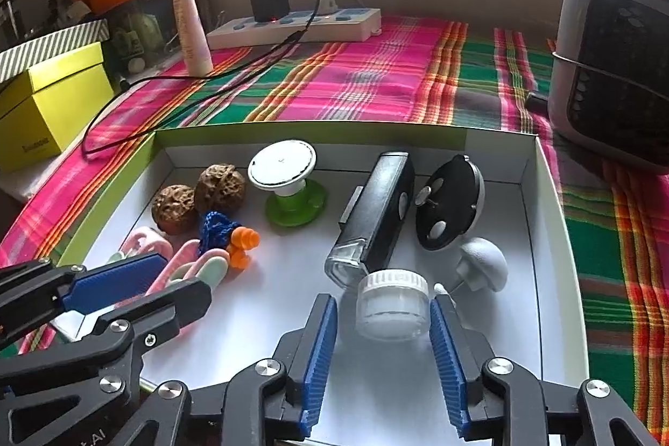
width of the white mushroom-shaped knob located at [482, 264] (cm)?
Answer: 2.0 centimeters
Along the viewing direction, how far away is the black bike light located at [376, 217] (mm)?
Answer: 132 millimeters
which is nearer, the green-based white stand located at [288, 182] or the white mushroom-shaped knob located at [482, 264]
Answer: the white mushroom-shaped knob
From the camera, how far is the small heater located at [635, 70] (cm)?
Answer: 13.8 centimeters
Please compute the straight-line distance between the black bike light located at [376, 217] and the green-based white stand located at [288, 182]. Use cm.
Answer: 4.3 centimeters
